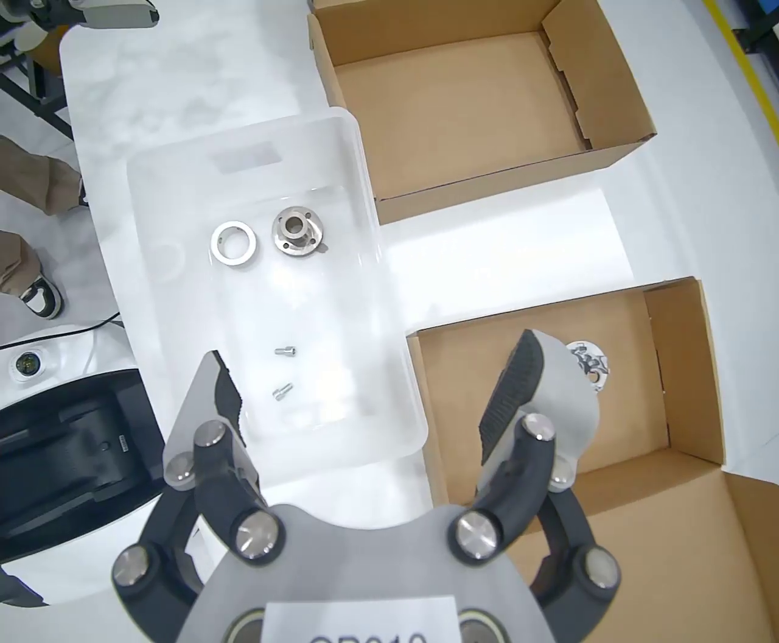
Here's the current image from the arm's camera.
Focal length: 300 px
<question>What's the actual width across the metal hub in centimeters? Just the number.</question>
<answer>5.6</answer>
